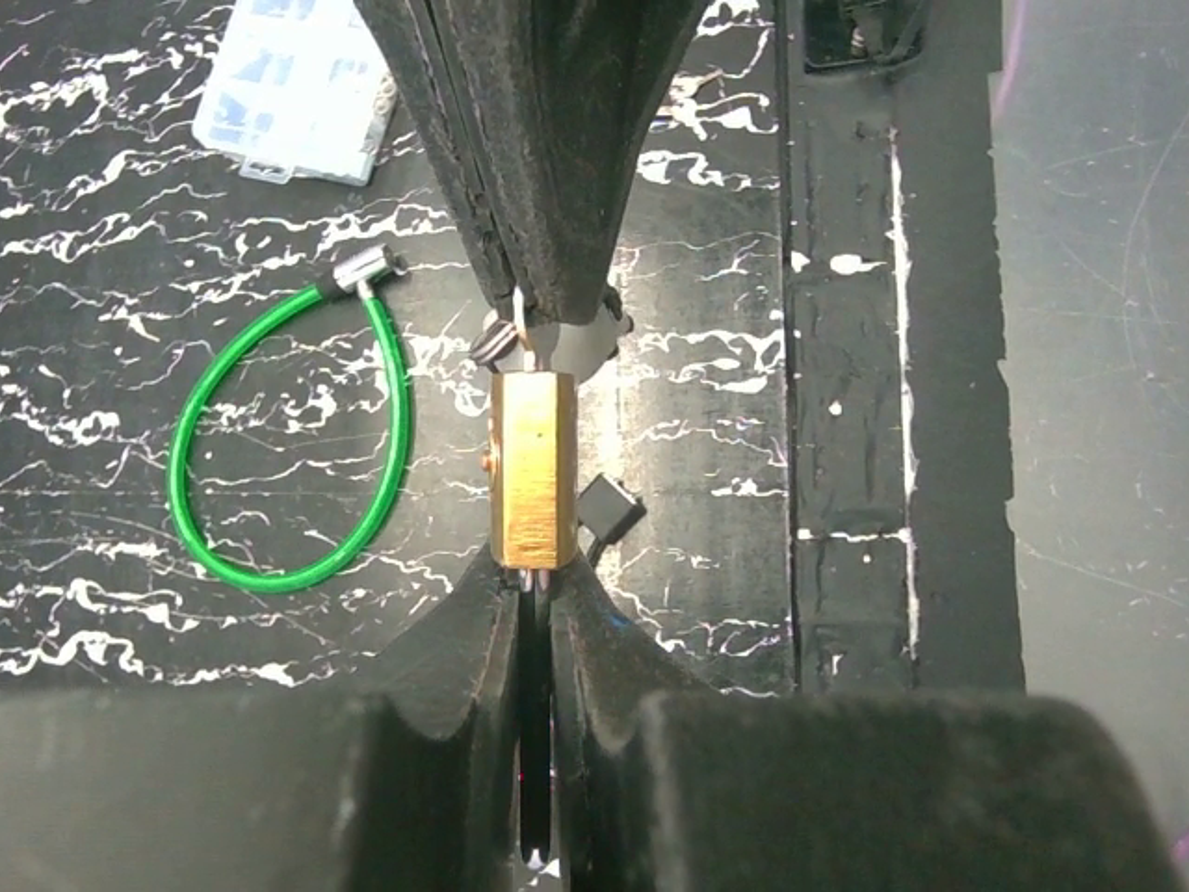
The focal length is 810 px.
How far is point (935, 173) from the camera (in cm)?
48.4
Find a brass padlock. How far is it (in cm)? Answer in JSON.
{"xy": [530, 463], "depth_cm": 10.4}
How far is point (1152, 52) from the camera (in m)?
0.461
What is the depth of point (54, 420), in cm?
64.0
